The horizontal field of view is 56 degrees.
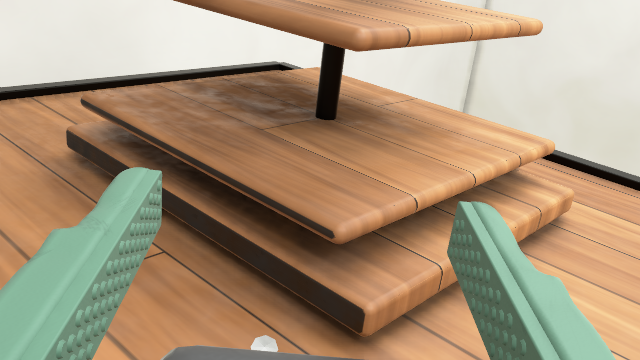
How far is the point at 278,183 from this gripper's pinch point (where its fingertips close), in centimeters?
39.3

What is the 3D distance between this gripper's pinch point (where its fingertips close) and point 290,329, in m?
0.38

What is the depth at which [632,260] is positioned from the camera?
723 millimetres

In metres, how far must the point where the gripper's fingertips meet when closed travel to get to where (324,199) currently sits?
0.37

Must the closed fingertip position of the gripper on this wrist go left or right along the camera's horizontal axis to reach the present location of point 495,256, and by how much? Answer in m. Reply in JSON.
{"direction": "right", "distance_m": 0.043}

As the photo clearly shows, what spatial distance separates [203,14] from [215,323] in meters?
1.41

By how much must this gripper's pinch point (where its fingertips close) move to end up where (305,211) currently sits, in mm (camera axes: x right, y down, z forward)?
(-9, 18, 350)

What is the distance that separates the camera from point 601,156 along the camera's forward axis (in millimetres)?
2721

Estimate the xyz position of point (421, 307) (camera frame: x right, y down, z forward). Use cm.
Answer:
(9.7, 12.2, 57.8)

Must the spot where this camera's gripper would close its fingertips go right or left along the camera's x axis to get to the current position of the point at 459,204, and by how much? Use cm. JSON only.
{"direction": "right", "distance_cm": 4.1}

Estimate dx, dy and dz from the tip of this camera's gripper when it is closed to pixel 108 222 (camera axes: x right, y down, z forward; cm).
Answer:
(-4.3, 0.0, -3.7)

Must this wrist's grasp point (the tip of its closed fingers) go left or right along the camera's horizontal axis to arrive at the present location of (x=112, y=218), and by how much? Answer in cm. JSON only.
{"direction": "left", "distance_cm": 4.3}

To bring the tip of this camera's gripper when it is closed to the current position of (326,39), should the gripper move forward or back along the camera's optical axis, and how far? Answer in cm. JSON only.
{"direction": "forward", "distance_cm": 34.3}

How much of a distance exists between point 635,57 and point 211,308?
2537 mm

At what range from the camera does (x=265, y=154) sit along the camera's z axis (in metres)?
0.62

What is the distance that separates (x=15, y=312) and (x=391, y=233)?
20.87 inches

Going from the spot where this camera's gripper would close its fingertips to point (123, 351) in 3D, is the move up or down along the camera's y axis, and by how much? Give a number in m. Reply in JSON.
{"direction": "down", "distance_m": 0.125}

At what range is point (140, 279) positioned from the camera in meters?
0.57

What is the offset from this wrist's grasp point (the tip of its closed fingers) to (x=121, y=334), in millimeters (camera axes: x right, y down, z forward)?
(-158, 116, 323)

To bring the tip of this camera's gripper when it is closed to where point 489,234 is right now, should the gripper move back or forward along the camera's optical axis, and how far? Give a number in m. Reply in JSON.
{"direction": "back", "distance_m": 0.020}
